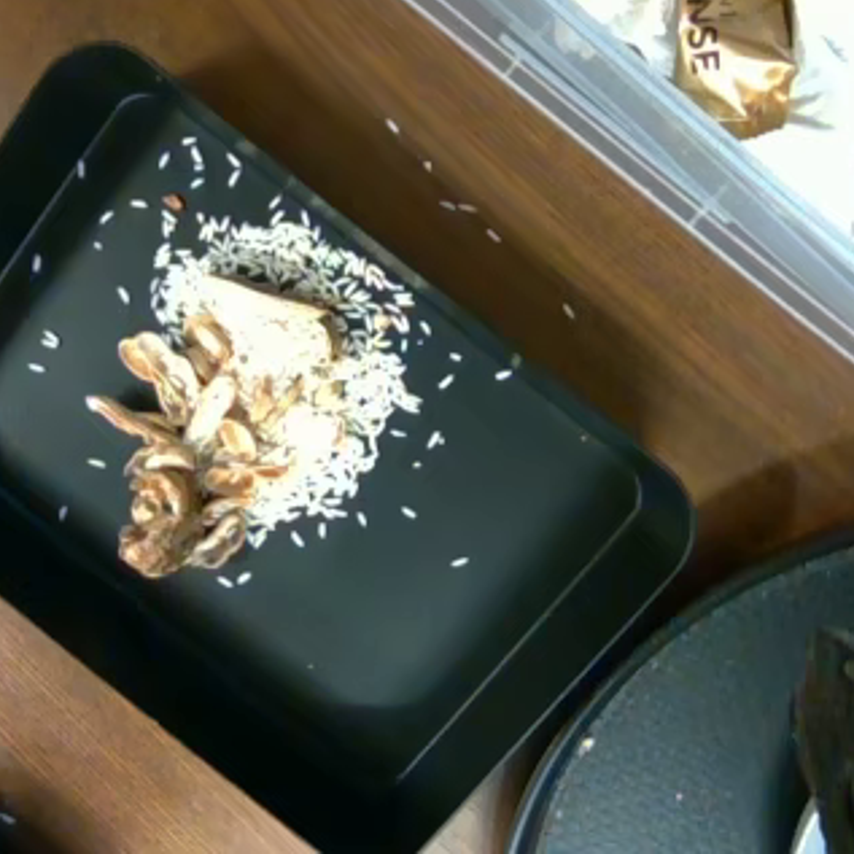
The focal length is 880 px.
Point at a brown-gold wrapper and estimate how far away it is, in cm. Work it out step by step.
Pixel: (736, 22)
Edge pixels: (682, 10), (787, 10)
Size in pixels = 787 - 682 = 105 px
Physical size ≈ 3.4 cm
Distance = focal length × physical size / size in pixels = 880 × 3.4 / 105 = 28.5 cm
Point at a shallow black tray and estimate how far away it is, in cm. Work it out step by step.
Pixel: (354, 677)
Edge pixels: (89, 667), (404, 267)
Size in pixels = √((404 - 89)² + (667 - 267)²) = 509 px
Physical size ≈ 19.2 cm
Distance = focal length × physical size / size in pixels = 880 × 19.2 / 509 = 33.2 cm
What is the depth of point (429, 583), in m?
0.338
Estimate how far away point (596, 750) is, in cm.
33.6
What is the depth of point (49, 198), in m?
0.335
